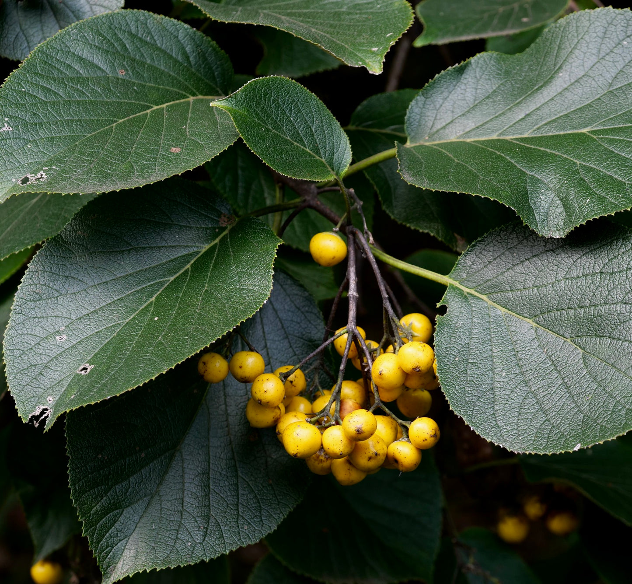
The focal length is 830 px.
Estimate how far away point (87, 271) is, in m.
0.197
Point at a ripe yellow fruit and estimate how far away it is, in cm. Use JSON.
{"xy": [416, 357], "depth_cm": 18.3}
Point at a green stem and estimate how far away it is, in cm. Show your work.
Location: (412, 268)
Edges: (371, 250), (459, 286)
Size in the image = sqrt((459 - 371)**2 + (286 - 250)**2) = 95 px
Real size ~ 2.4 cm
Depth = focal length * real size / size in the image = 830 * 2.4 / 95 = 21.0 cm
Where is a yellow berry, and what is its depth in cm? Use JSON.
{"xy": [346, 471], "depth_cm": 19.1}
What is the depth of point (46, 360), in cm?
18.4
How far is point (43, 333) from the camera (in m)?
0.188
